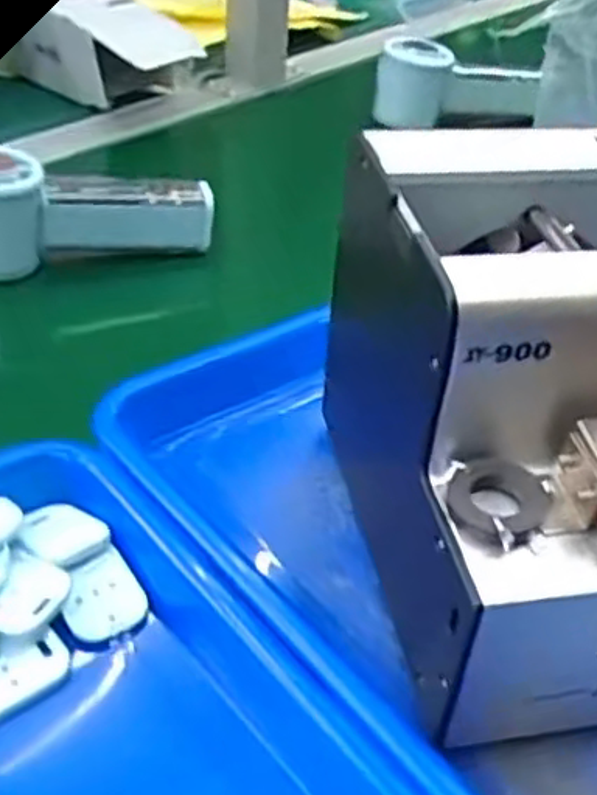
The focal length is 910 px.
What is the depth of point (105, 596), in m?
0.34
